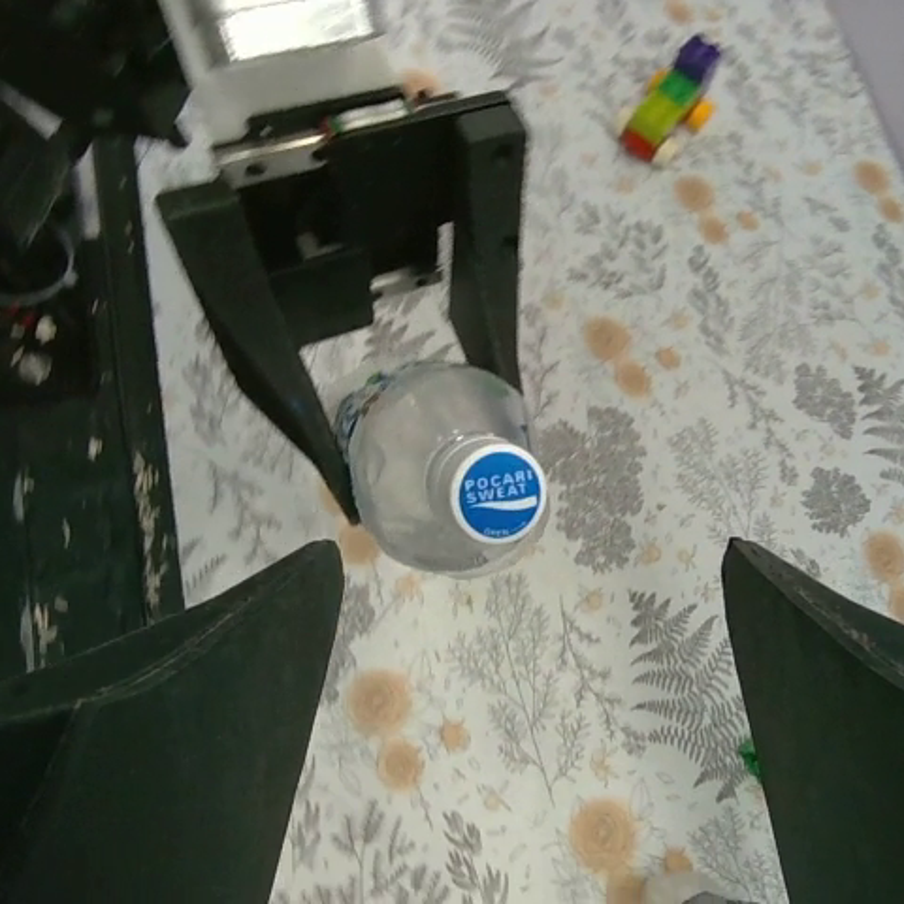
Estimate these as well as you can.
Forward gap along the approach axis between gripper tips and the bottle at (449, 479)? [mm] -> Looks like 49 millimetres.
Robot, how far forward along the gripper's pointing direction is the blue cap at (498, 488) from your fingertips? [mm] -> I'd say 47 millimetres.
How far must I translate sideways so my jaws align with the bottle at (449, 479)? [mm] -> Should be 24 millimetres left.
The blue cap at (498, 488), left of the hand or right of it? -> Left, as far as I can tell.
